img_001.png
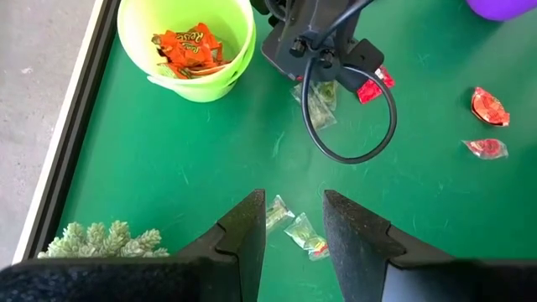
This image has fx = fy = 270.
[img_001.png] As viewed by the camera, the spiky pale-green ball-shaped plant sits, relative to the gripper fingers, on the left.
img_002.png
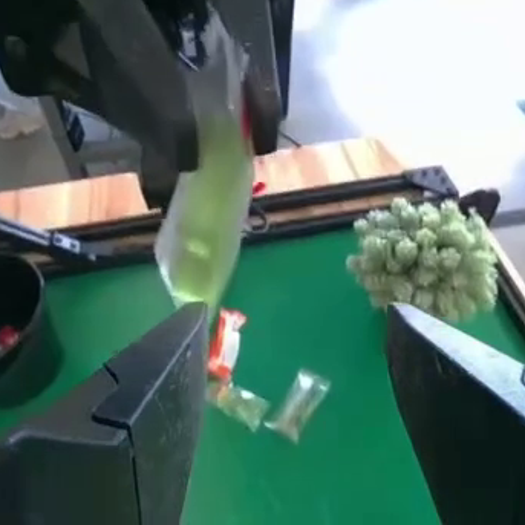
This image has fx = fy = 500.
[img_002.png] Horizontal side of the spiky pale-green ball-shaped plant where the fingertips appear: left
